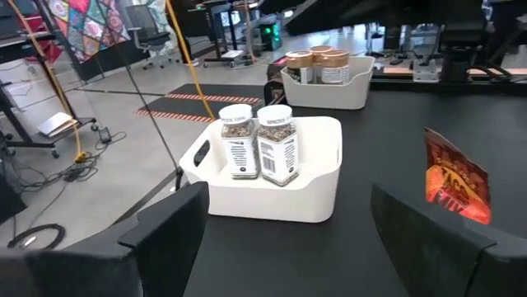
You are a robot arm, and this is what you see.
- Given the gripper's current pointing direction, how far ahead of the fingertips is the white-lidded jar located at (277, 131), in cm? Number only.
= 23.4
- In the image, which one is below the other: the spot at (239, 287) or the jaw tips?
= the spot at (239, 287)
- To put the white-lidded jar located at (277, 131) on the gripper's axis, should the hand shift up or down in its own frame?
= down
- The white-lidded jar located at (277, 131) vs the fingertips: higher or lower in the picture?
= higher
